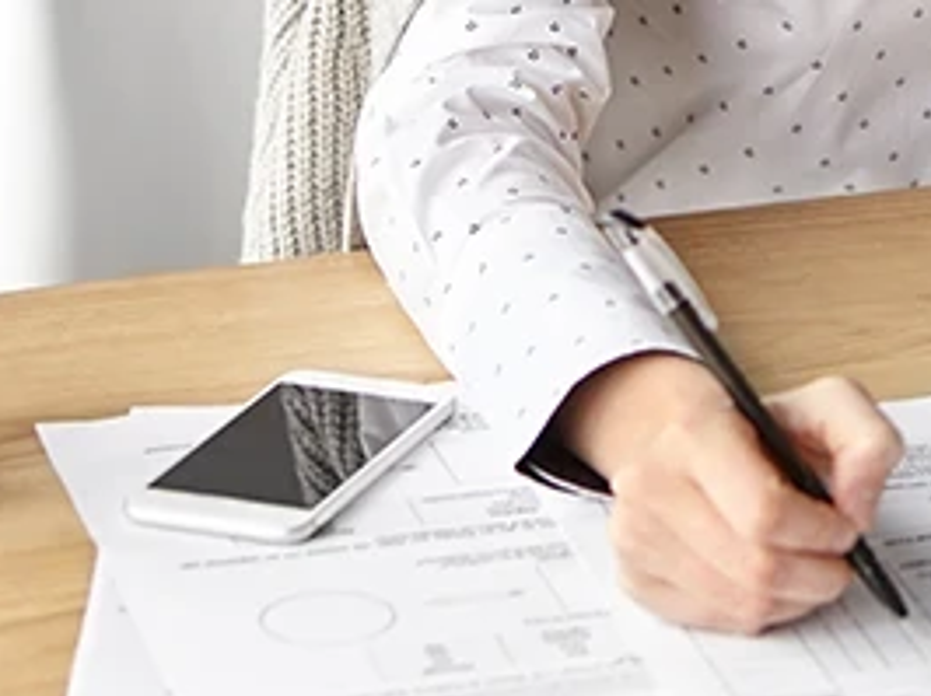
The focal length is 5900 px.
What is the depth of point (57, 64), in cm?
210.5
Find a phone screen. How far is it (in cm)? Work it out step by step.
Location: (295, 445)
Edge pixels: (155, 484), (432, 407)
Span in pixels = √((432 − 155)² + (484 − 407)²) = 288 px
Physical span ≈ 8.6 cm
Distance = focal length × physical span / span in pixels = 5900 × 8.6 / 288 = 176.2 cm
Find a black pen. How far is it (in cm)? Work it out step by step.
Location: (733, 379)
Edge pixels: (610, 211), (901, 613)
Span in pixels = √((901 − 610)² + (613 − 211)²) = 496 px
Physical span ≈ 14.3 cm
Distance = focal length × physical span / span in pixels = 5900 × 14.3 / 496 = 170.1 cm
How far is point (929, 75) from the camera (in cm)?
222.1
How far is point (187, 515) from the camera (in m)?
1.710
